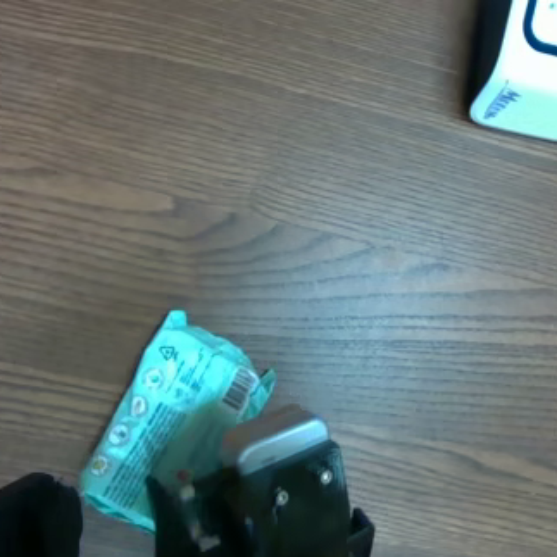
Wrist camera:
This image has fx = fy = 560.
- if the hand moves 10 centimetres straight ahead, does it still fall short of the teal packet at (x=197, y=390)
Reply YES or NO.
- YES.
- Should you shift left or right to be lined up with the teal packet at (x=197, y=390)?
- Left.
